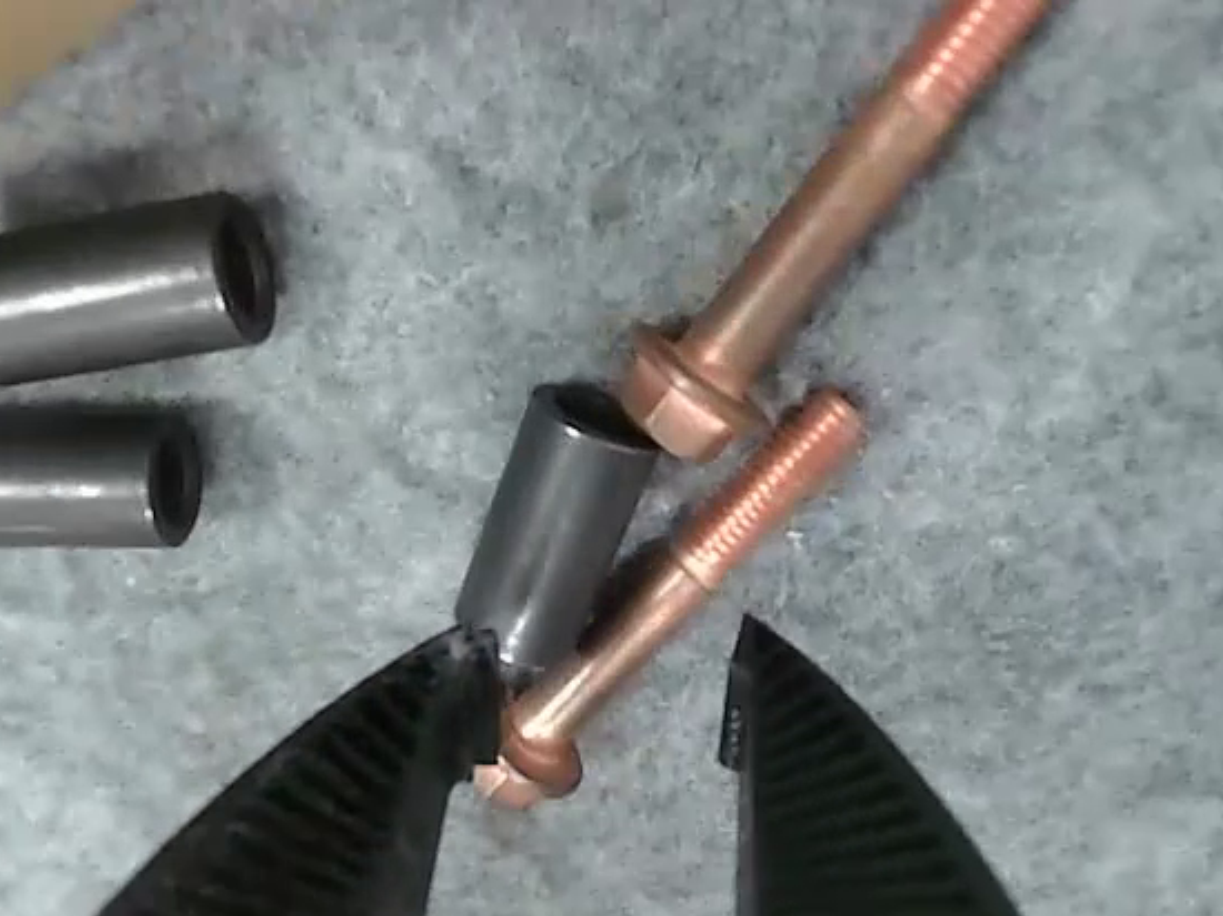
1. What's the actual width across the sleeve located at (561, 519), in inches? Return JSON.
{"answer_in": 0.7}
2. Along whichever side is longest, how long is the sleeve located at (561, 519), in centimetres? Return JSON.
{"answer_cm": 4.0}
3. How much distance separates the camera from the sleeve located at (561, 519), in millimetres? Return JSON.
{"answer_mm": 125}
